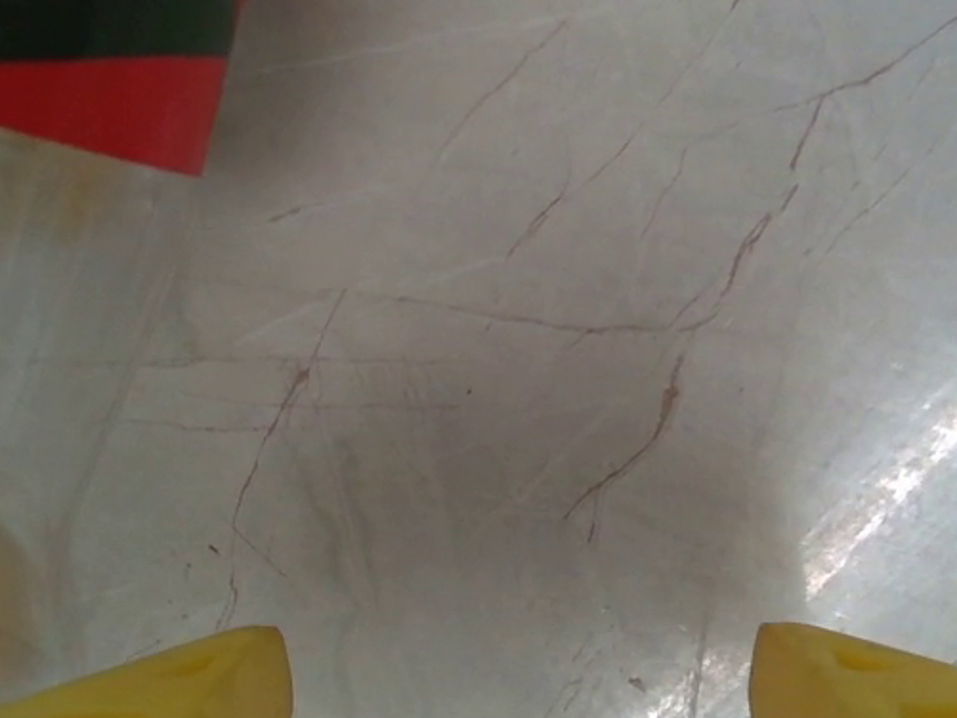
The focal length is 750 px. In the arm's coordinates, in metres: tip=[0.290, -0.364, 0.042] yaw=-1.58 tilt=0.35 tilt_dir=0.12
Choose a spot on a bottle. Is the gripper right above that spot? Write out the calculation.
Bottle: pixel (41, 247)
Where the gripper would land: (524, 600)
Gap right in the picture ≈ -0.070 m
Gap up in the picture ≈ 0.053 m
Picture right, in the arm's axes = (cos(yaw), sin(yaw)) = (cos(-1.58), sin(-1.58)) = (-0.009, -1.000)
Picture up, in the arm's axes = (-sin(yaw), cos(yaw)) = (1.000, -0.009)
Move = gap right · picture right + gap up · picture up = -0.070 · (-0.009, -1.000) + 0.053 · (1.000, -0.009) = (0.054, 0.070) m
Goal = tip + move = (0.290, -0.364) + (0.054, 0.070) = (0.344, -0.294) m
Distance to move = √(0.054² + 0.070²) = 0.088 m
Lined up (within 0.02 m)? 0.088 ≥ 0.02, so no
